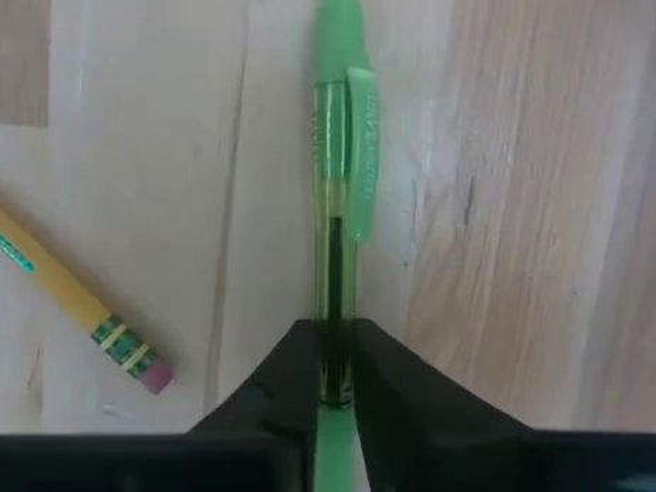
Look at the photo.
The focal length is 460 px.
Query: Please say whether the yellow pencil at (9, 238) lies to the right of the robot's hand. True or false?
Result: False.
